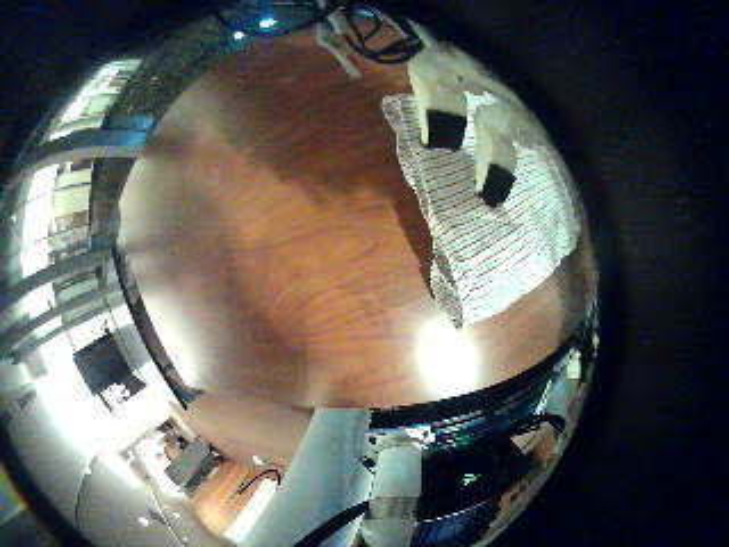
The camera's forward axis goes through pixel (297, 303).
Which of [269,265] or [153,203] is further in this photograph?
[153,203]

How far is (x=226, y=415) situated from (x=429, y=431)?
9.141 ft

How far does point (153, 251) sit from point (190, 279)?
5.47 inches

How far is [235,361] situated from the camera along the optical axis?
0.262 m

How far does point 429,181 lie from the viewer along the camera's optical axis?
7.5cm

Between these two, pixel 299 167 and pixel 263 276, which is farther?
pixel 263 276

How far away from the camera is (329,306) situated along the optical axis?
0.547 feet

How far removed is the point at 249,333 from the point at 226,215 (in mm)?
154

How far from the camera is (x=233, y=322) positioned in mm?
231

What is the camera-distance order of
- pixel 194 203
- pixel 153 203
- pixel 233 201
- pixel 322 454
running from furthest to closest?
pixel 322 454 > pixel 153 203 > pixel 194 203 > pixel 233 201

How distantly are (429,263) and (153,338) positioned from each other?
290.2 cm

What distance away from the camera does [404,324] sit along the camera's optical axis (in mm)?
142

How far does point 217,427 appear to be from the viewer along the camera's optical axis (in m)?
2.654

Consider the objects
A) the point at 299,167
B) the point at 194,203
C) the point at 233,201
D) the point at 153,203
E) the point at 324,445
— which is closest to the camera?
the point at 299,167

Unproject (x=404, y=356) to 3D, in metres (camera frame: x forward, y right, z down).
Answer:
(0.151, 0.109, 0.054)

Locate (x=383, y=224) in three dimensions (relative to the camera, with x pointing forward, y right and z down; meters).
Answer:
(0.123, 0.071, -0.065)

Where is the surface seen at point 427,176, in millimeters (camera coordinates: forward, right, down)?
(74, 83, -81)

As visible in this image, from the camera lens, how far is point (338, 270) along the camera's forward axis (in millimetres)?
151

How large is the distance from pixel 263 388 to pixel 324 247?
0.769 ft

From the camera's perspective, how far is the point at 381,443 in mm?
255

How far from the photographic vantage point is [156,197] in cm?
22.1

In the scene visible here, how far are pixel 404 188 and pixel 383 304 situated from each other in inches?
4.00

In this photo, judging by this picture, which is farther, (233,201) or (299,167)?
(233,201)
